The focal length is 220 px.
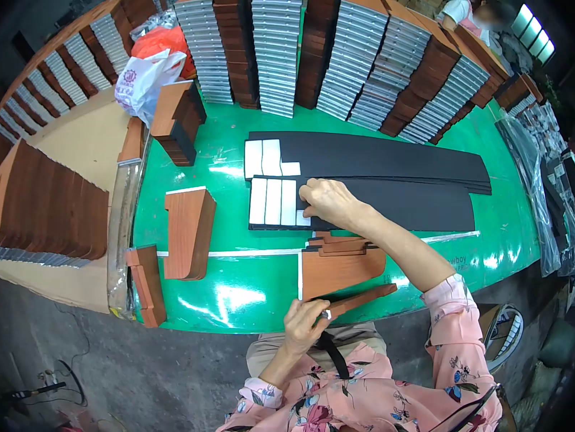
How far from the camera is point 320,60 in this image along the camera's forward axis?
0.356 m

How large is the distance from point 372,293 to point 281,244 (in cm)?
19.3

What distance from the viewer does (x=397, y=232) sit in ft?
0.935

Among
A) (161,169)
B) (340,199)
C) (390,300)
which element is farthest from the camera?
(161,169)

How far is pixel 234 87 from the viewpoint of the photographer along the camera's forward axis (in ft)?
1.416

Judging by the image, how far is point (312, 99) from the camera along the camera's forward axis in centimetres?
47.1

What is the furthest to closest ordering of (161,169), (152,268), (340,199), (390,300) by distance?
(161,169) > (390,300) > (152,268) > (340,199)

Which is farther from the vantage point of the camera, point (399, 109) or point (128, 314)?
point (399, 109)

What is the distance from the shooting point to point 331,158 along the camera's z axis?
450mm

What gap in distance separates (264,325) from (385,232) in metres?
0.268

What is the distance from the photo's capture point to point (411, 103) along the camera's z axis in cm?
37.5

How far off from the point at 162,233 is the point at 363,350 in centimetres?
52.1

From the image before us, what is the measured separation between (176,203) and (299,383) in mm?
436

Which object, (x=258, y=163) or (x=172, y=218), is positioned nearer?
(x=172, y=218)

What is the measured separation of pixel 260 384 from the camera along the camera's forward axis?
304mm

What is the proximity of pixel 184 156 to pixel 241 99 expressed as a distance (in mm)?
199

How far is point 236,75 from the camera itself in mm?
392

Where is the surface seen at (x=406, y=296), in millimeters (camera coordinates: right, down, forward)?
(260, 172, 403)

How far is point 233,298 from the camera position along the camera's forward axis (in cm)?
38.1

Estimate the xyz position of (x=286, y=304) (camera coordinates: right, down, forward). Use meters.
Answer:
(-0.001, 0.164, 0.387)

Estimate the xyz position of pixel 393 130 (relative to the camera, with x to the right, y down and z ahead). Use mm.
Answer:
(266, -211, 477)

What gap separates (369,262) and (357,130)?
32.0 cm

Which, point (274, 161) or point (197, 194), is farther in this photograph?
point (274, 161)
